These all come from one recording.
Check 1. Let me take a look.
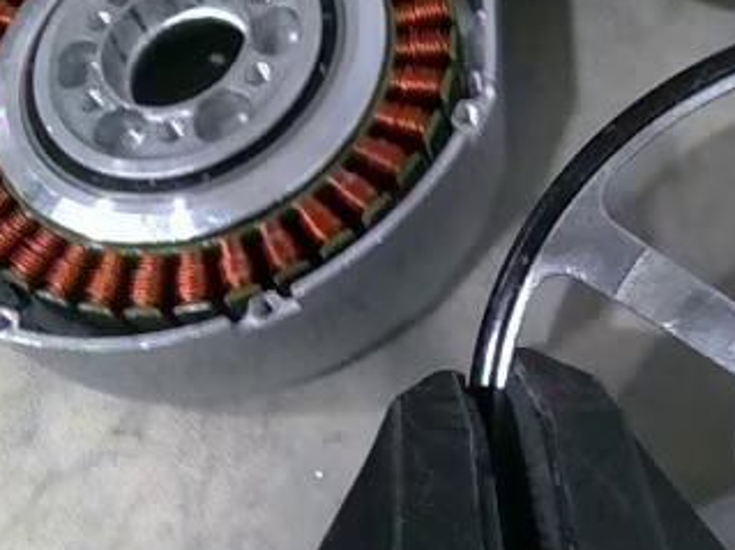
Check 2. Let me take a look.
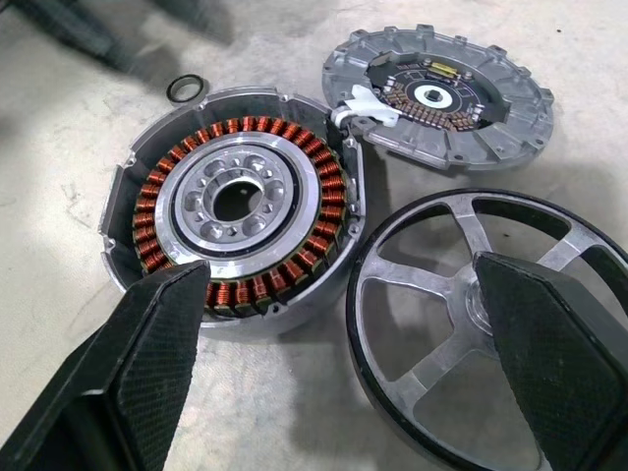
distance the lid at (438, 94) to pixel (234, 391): 13.2 cm
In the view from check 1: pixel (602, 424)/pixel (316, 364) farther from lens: pixel (316, 364)
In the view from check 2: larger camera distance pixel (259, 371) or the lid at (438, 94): the lid at (438, 94)
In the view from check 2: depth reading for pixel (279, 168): 12.9 cm
